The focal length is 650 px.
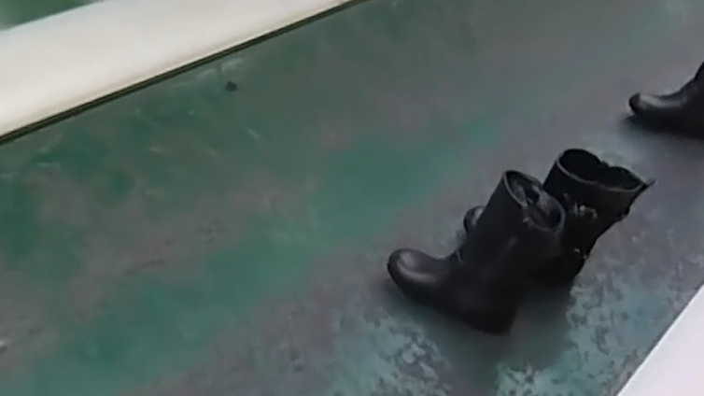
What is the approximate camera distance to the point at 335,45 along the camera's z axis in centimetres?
128.5

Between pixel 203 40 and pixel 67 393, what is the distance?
2.300 ft

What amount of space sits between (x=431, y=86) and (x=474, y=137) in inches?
6.80

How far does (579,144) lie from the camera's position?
1.102 m

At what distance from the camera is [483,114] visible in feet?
3.905

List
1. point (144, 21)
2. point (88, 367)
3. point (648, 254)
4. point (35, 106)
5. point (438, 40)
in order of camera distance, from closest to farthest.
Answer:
point (88, 367), point (648, 254), point (35, 106), point (144, 21), point (438, 40)

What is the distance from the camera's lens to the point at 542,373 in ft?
2.481

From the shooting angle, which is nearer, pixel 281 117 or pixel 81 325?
pixel 81 325

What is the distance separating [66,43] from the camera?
113.5cm

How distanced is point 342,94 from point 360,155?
6.66 inches

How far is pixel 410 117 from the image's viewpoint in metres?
1.162

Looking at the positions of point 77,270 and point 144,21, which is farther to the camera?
point 144,21

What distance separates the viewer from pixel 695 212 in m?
0.993

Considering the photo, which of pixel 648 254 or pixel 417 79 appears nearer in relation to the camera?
pixel 648 254

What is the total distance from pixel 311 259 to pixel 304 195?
0.421 ft

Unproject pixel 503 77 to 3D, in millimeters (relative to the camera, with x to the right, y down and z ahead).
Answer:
(299, -238, 1282)

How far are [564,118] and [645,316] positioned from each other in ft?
1.490

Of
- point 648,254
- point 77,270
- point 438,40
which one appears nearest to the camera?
point 77,270

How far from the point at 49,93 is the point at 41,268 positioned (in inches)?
15.08

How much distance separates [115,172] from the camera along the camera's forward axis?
94.3 centimetres

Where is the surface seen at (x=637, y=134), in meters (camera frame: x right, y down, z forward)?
(0.496, -0.110, 1.133)

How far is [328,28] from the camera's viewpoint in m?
1.317

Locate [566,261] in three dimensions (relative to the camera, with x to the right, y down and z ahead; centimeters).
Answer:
(26.7, 8.0, 81.3)
